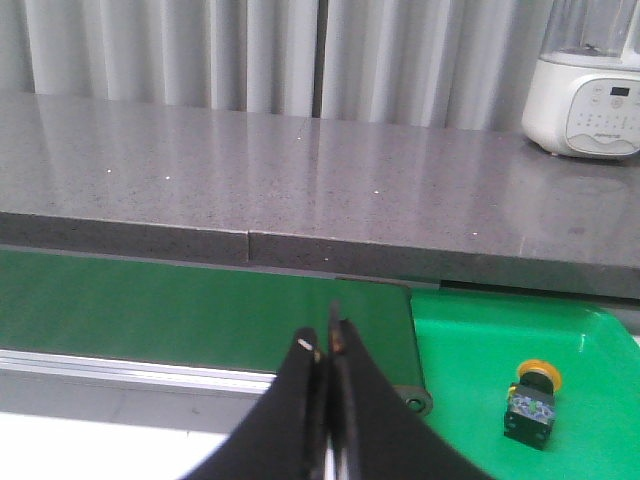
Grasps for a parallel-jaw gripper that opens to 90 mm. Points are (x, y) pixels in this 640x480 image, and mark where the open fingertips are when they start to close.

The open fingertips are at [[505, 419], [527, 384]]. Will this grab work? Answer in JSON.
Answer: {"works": false, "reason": "finger_hits_object"}

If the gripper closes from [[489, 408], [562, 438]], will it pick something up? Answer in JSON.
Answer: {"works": true}

